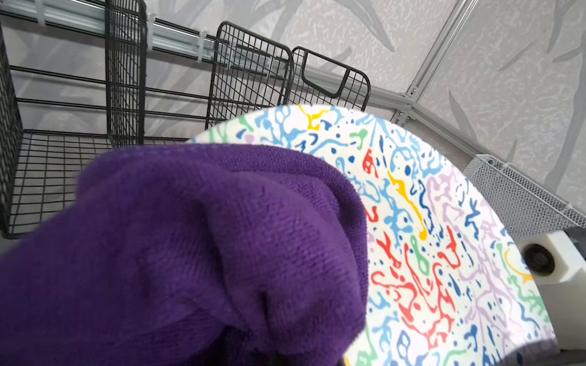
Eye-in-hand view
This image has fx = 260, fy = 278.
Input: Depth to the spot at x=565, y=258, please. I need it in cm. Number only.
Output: 16.3
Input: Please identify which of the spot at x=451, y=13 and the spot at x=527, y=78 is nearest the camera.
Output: spot at x=527, y=78
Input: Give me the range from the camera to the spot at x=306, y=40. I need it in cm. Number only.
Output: 47.4
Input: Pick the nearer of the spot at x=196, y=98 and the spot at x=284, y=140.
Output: spot at x=284, y=140
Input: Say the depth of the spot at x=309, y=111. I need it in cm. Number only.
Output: 13.9
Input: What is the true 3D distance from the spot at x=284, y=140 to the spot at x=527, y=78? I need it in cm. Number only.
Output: 67.4
